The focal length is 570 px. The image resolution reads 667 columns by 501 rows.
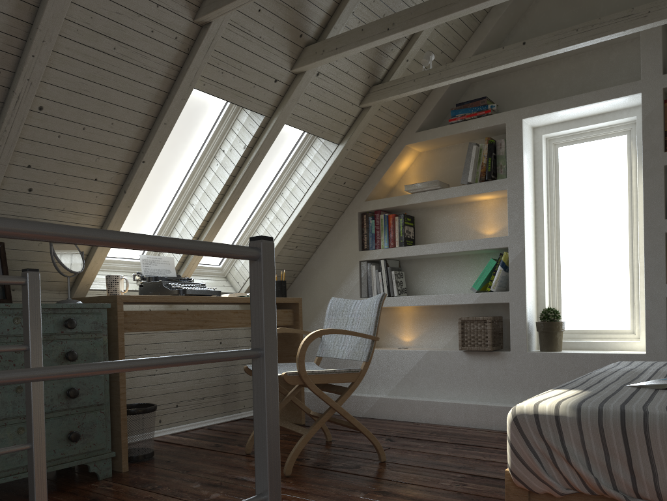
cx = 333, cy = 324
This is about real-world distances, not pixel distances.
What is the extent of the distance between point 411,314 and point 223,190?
1.55m

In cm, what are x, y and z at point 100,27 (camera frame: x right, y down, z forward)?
(-85, -109, 209)

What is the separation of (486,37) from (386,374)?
7.03 feet

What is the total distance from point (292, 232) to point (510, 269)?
1.38 metres

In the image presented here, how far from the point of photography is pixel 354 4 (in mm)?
2661

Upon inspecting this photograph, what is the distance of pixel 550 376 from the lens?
320 centimetres

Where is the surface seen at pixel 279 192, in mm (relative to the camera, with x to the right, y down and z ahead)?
(-350, -849, 3682)

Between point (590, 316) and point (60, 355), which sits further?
point (590, 316)

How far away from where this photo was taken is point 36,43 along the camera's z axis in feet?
6.44

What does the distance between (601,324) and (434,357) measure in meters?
0.99

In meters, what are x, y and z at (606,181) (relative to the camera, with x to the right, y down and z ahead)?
(1.59, -0.83, 3.34)

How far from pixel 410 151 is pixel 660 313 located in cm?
181

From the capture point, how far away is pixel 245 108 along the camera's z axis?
9.15 feet

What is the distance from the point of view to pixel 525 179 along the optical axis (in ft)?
10.8

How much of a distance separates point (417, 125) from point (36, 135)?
226 cm

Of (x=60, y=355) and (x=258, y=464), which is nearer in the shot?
(x=258, y=464)

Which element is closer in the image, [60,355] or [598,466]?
[598,466]

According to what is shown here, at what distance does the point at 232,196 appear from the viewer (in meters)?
3.12

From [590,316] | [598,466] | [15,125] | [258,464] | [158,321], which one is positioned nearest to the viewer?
[258,464]

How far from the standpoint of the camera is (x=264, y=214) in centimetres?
376

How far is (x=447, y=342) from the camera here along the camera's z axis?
3.78m

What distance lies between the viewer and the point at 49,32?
6.45 feet

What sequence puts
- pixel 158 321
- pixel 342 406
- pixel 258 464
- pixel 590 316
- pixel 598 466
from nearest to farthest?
pixel 258 464, pixel 598 466, pixel 158 321, pixel 590 316, pixel 342 406
